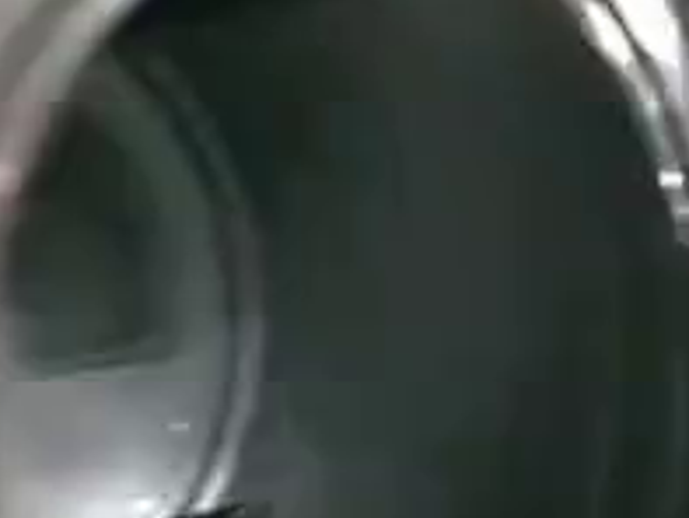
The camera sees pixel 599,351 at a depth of twenty-five inches.
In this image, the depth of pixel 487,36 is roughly twenty-three inches.
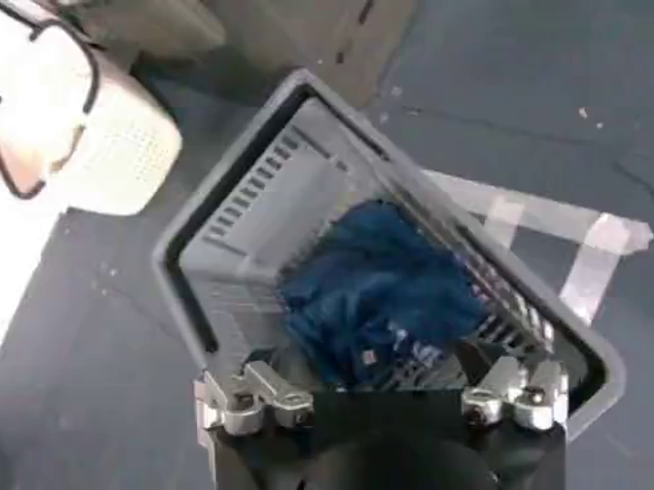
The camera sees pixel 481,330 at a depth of twenty inches.
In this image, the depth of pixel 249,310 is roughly twenty-two inches.
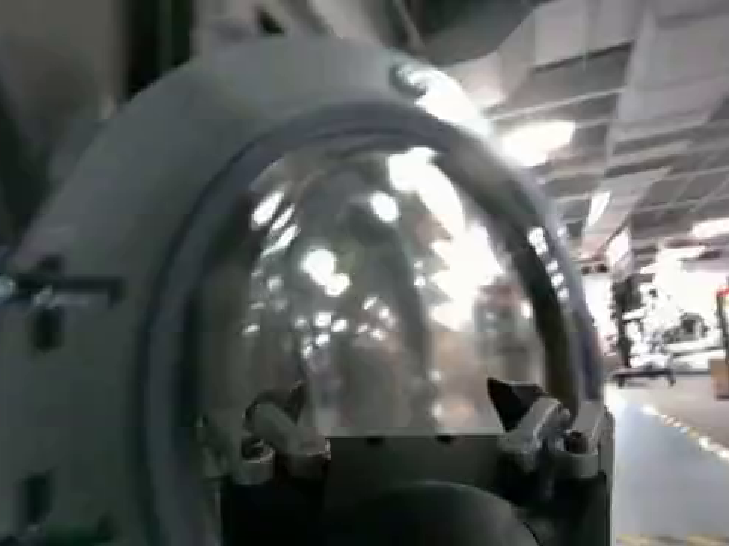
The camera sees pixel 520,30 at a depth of one hundred ninety-four inches.
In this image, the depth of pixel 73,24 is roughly thirteen inches.
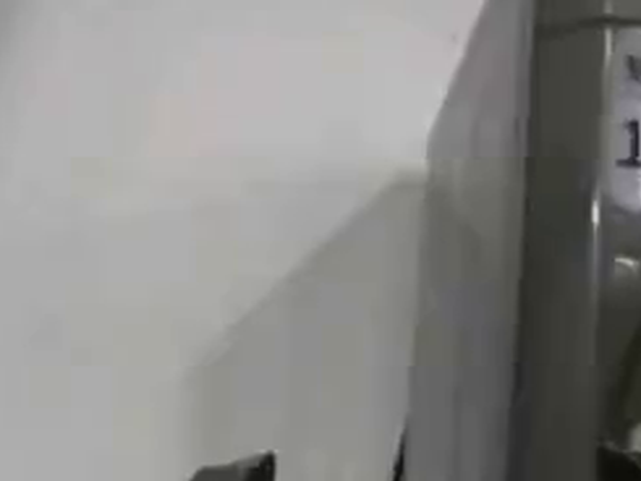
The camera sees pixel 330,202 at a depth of forty-nine inches.
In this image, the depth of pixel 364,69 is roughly fifty-one inches.
